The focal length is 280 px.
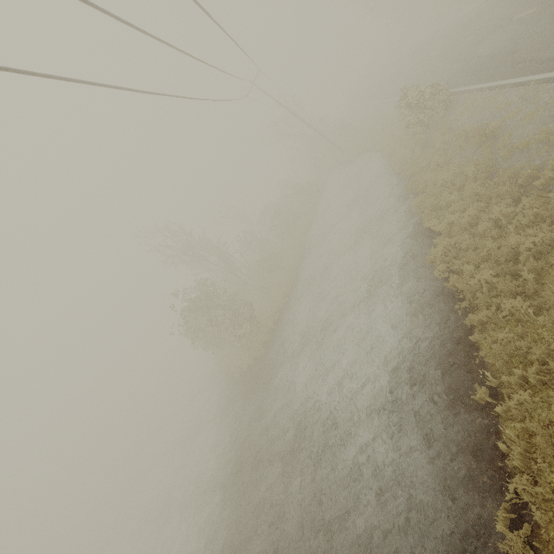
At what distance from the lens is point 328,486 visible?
8.62m

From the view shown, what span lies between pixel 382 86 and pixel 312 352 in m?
34.1

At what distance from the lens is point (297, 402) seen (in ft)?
41.1

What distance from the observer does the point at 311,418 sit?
1113 centimetres

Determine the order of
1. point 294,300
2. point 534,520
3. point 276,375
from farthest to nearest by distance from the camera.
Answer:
point 294,300, point 276,375, point 534,520

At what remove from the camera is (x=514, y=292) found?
21.8 ft

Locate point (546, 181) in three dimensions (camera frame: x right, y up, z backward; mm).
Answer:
(7411, 2629, -7613)

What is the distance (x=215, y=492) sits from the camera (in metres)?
14.3

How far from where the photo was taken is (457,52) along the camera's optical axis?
59.9 feet

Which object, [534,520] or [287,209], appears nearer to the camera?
[534,520]

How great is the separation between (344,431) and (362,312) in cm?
494

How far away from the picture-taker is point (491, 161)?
9609 millimetres

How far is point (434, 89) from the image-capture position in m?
15.3

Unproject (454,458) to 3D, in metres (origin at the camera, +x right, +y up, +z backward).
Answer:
(3.95, -4.04, -6.18)

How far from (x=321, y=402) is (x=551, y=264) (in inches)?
334

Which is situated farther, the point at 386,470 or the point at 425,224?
the point at 425,224

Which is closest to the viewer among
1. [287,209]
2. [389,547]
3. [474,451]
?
[474,451]

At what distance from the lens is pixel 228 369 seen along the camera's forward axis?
77.9ft

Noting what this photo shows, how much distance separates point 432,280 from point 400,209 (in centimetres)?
601

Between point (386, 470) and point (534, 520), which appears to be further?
point (386, 470)
